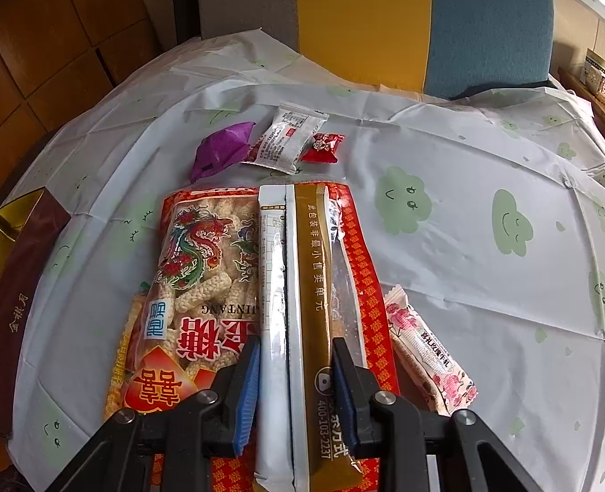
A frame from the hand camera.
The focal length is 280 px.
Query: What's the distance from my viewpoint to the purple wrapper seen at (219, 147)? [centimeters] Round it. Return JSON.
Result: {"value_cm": 20}
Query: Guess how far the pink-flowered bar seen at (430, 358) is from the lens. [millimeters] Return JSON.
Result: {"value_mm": 123}
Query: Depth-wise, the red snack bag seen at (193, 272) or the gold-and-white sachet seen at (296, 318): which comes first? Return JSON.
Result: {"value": "gold-and-white sachet"}
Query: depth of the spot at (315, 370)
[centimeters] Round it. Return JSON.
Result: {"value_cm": 10}
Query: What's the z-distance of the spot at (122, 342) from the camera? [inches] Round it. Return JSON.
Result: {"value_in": 5}
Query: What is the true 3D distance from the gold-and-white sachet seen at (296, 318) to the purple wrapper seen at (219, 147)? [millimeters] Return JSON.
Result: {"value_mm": 152}
